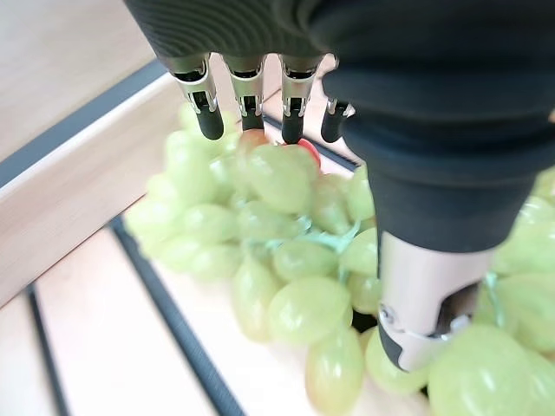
Seen from the camera, pixel column 525, row 271 lies at a depth of 11 cm.
Pixel column 437, row 317 has a depth from the camera of 7 cm.
Measured from the camera, pixel column 217, row 265 is 14 cm away.
